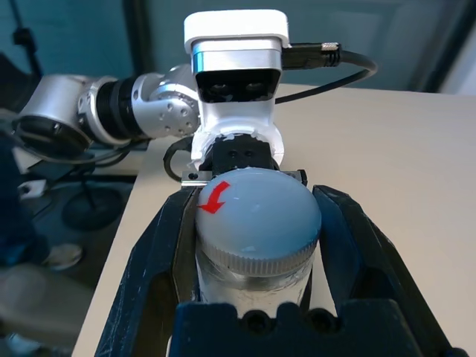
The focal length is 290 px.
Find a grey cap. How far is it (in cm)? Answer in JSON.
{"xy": [258, 216], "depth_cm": 11.5}
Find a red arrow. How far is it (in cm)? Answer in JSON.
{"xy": [212, 206], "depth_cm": 12.0}
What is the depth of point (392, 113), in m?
0.64
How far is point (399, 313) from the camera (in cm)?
6.1
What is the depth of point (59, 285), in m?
0.47
